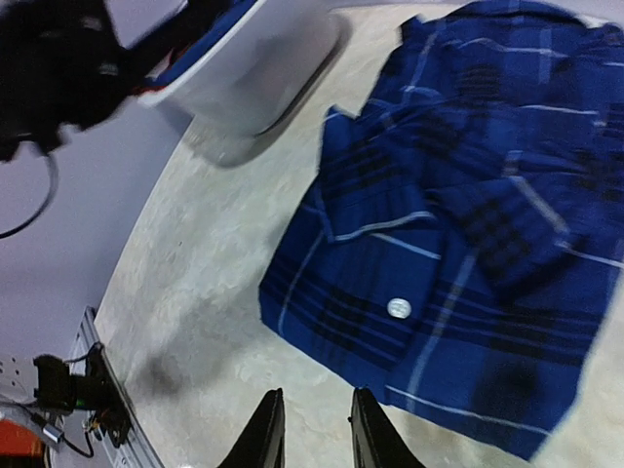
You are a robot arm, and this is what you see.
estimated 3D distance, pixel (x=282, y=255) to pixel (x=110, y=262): 0.51 metres.
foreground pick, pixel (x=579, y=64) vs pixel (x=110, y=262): Pixel (x=579, y=64).
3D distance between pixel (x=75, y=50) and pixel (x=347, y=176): 0.19 metres.
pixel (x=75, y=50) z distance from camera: 0.09 metres.
